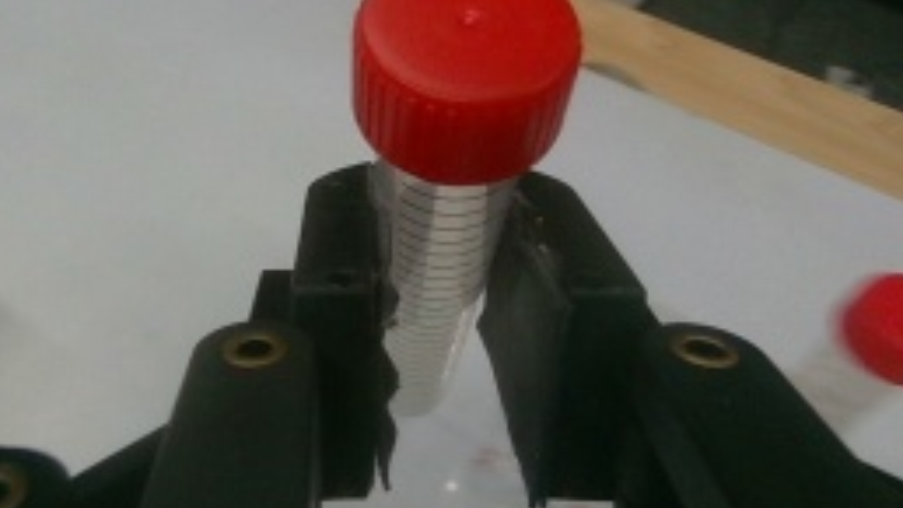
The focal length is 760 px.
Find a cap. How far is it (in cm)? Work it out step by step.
Position in the image: (467, 22)
Opposite edges: (355, 68), (575, 68)
Apparent span = 575 - 355 = 220 px
Actual span: about 1.7 cm
Distance = focal length * actual span / apparent span = 760 * 1.7 / 220 = 5.9 cm
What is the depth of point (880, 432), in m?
0.268
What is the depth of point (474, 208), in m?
0.072
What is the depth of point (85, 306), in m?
0.288
